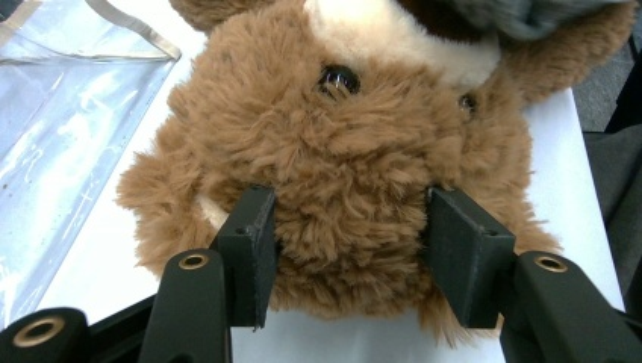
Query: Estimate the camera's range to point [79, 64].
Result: Depth: 294 mm.
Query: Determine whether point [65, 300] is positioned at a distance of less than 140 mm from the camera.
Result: no
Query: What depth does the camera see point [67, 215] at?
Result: Close to 216 mm.
